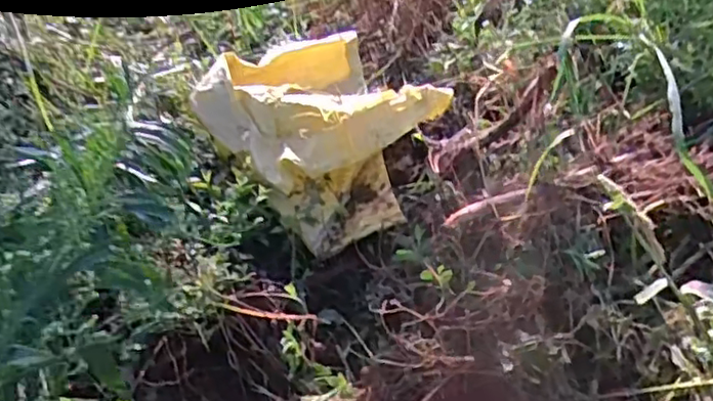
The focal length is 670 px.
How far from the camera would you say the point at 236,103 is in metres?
0.728

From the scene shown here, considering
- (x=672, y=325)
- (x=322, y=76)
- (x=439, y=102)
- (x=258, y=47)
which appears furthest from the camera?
(x=258, y=47)

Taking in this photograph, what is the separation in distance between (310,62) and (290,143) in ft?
0.415

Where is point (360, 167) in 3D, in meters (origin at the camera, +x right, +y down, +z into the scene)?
(0.004, -0.037, 0.751)

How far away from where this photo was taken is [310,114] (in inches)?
27.71

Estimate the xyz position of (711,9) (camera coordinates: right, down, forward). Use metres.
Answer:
(0.445, -0.239, 0.838)

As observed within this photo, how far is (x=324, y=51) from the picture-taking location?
0.795 metres

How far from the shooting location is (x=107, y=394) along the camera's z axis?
1.777 feet

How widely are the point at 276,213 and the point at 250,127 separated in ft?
0.322

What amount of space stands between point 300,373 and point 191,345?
0.104 metres

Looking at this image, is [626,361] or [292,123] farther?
[292,123]

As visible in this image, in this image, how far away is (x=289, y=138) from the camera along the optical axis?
72.2cm

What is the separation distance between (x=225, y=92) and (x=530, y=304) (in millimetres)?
388

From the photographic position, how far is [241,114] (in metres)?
0.726

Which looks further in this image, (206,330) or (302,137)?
(302,137)

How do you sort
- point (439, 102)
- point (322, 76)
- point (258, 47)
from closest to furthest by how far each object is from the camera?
1. point (439, 102)
2. point (322, 76)
3. point (258, 47)

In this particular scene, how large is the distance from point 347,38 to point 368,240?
0.257m

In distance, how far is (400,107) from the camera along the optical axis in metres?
0.704

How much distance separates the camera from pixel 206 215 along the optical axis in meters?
0.662

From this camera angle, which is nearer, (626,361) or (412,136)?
(626,361)

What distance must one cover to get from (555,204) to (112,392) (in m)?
0.420

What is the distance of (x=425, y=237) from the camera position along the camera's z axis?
0.673 m

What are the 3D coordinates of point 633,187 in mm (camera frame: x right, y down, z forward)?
(285, -13, 687)
